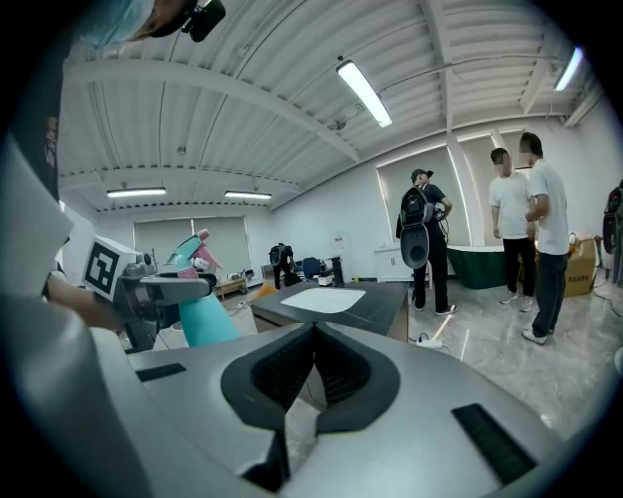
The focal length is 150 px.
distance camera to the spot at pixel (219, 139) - 6 feet
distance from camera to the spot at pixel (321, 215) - 13 feet
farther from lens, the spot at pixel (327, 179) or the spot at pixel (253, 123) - The spot at pixel (327, 179)
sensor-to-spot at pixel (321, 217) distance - 13 feet
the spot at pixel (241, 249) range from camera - 15 feet
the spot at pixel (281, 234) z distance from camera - 17 feet
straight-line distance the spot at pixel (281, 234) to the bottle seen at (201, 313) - 17 feet
